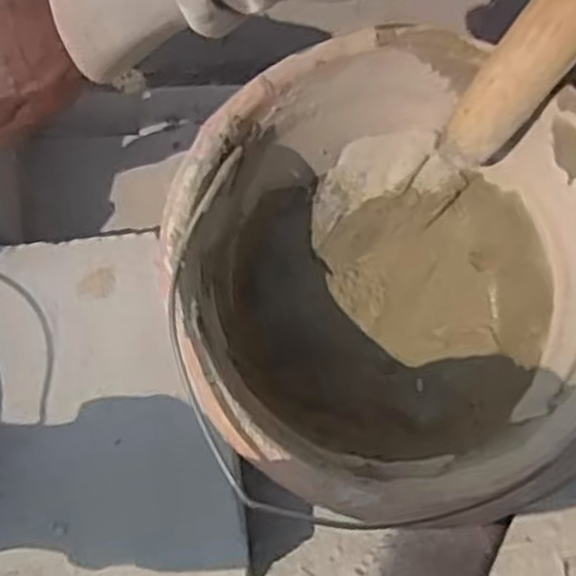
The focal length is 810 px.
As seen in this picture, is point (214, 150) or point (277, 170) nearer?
point (214, 150)

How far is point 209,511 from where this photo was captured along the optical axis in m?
0.460

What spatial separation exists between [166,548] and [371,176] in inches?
9.94

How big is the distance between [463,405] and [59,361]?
25.1 centimetres

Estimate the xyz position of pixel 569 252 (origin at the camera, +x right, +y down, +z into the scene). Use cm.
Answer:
(15.5, -2.0, 47.0)

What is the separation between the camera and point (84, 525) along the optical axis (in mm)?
454

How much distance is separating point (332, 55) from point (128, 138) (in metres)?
0.198

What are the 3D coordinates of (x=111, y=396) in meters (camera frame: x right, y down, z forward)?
(-0.104, 0.064, 0.468)

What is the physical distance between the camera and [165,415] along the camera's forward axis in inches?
18.47

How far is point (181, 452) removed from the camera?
0.467 m

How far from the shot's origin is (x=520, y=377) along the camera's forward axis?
0.498 meters

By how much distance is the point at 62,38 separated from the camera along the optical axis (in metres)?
0.346

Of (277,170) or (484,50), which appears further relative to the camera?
(277,170)

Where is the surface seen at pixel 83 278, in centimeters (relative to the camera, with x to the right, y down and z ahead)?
(-12.4, -0.6, 47.7)

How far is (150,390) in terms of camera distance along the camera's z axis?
1.542ft

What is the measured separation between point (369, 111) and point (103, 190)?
0.202 m

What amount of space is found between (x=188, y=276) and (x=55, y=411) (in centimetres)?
13.3

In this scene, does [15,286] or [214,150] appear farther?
[15,286]

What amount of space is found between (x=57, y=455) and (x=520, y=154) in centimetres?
31.6

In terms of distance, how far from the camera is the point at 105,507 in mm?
458

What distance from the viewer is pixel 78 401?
465 mm
